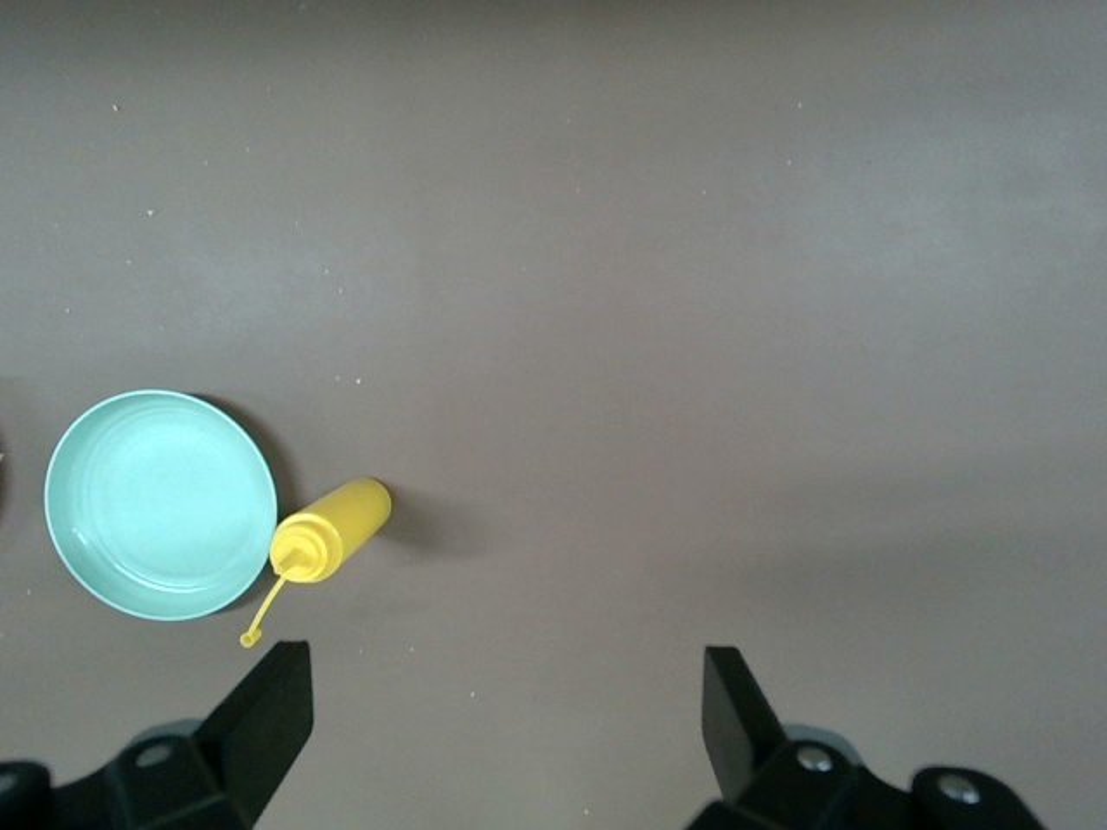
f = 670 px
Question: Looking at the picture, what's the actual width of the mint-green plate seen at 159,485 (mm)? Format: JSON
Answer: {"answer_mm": 196}

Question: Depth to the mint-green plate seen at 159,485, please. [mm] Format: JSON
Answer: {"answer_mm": 577}

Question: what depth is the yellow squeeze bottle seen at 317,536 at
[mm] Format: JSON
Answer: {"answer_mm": 431}

